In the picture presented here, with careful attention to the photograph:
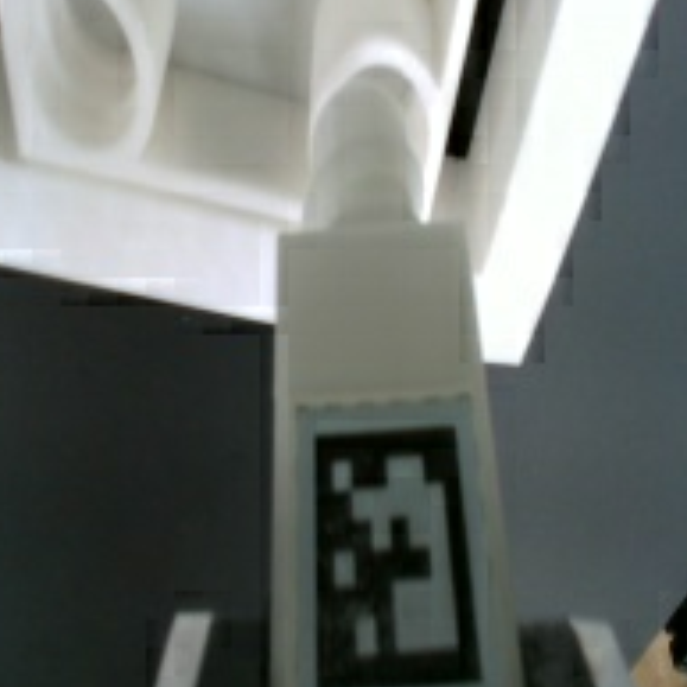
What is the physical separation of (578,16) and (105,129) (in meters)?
0.112

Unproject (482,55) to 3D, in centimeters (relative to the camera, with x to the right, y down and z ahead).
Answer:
(3.9, -4.6, 16.0)

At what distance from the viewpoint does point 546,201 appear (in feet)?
0.476

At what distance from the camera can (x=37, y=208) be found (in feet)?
0.472

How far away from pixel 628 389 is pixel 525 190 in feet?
0.341

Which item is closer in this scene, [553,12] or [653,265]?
[553,12]

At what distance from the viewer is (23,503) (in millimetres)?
247

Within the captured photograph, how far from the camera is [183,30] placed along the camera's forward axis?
0.155 meters

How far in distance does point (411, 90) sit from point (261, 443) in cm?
12.7

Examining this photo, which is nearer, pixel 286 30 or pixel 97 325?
pixel 286 30

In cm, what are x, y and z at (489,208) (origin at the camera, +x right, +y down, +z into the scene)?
(4.0, -2.1, 15.4)

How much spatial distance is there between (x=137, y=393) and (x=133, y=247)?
7.7cm

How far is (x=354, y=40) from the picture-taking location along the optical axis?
0.127 meters

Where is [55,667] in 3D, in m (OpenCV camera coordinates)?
(-0.158, 0.100, 0.310)

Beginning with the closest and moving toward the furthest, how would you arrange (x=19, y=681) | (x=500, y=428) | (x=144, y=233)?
(x=144, y=233)
(x=500, y=428)
(x=19, y=681)

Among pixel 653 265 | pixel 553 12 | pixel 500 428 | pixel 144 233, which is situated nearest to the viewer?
pixel 553 12

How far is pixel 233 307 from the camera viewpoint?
157 mm

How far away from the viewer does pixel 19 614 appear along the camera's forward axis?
286mm

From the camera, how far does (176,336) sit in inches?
8.07

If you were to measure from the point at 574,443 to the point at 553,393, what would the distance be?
2.2 centimetres

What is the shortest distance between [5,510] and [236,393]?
115 mm

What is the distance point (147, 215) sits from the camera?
0.145 meters

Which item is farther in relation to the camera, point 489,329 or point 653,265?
point 653,265
